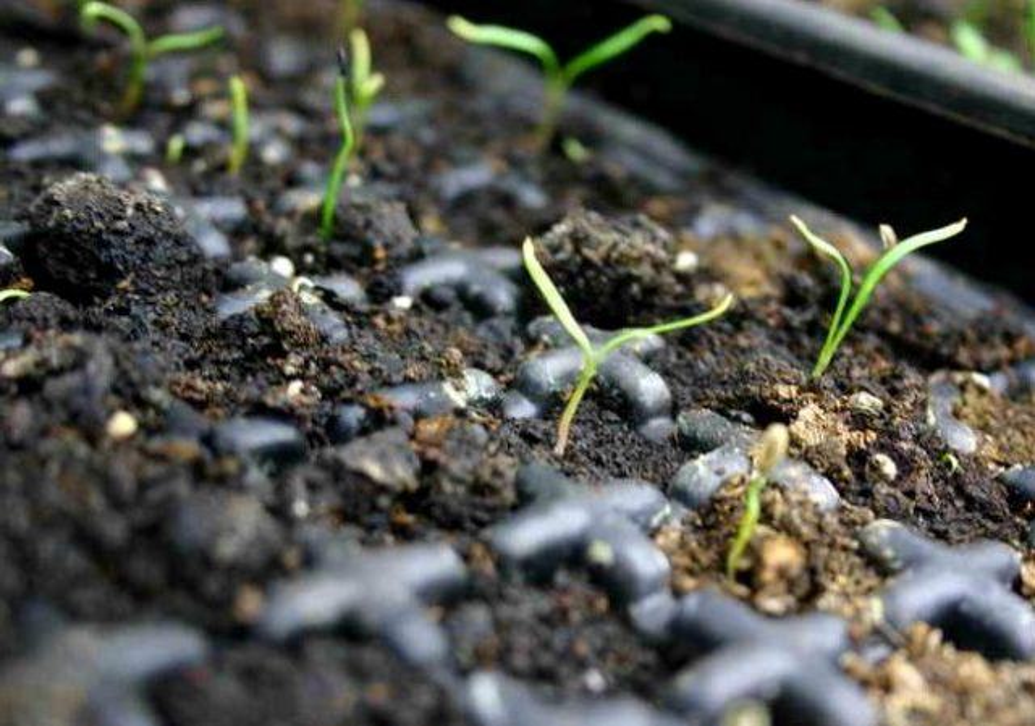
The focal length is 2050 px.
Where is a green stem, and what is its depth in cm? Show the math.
Position in the image: (338, 160)
Opposite edges: (327, 240), (346, 81)
Size in pixels = sqrt((346 - 327)**2 + (240 - 81)**2) = 160 px
Real size ~ 2.0 cm
Depth = focal length * real size / size in pixels = 2050 * 2.0 / 160 = 25.6 cm
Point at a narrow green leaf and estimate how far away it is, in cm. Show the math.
Position in the image: (844, 285)
Opposite edges: (798, 217), (820, 372)
Size in pixels = sqrt((820 - 798)**2 + (372 - 217)**2) = 157 px
Real size ~ 1.7 cm
Depth = focal length * real size / size in pixels = 2050 * 1.7 / 157 = 22.2 cm
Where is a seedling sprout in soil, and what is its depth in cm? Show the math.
Position in the image: (552, 62)
Opposite edges: (450, 29), (670, 29)
Size in pixels = 670 - 450 = 220 px
Real size ~ 3.0 cm
Depth = focal length * real size / size in pixels = 2050 * 3.0 / 220 = 28.0 cm
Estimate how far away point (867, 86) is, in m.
0.276
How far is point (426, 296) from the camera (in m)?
0.248
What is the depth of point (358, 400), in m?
0.221
